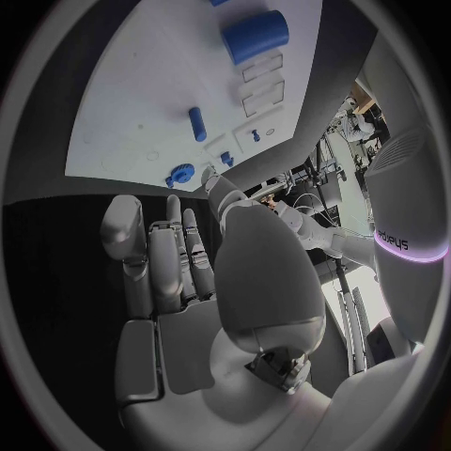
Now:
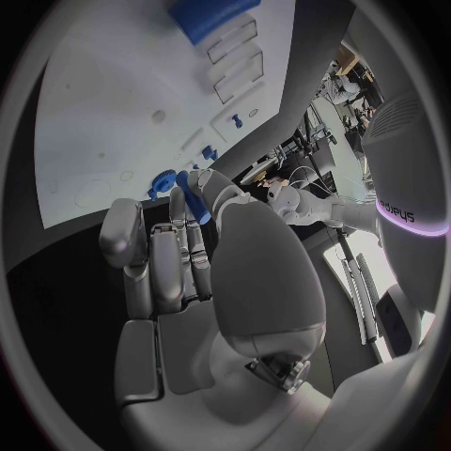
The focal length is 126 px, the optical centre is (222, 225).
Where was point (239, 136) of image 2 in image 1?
[254, 151]
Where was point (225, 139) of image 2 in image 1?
[242, 150]
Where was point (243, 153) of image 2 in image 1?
[256, 169]
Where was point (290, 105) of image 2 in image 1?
[304, 133]
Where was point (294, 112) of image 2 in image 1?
[307, 140]
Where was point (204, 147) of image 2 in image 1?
[223, 152]
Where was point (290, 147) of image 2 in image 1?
[300, 175]
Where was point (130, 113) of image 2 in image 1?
[172, 101]
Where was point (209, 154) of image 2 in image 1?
[227, 159]
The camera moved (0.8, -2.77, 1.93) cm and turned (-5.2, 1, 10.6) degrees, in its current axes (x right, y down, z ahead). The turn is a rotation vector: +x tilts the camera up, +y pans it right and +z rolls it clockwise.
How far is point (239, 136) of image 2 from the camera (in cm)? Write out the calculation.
Match in image 1: (254, 151)
Lens distortion: too large to triangulate
Depth ≈ 29.6 cm
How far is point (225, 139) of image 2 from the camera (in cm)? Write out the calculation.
Match in image 1: (242, 150)
Lens distortion: too large to triangulate
Depth ≈ 26.8 cm
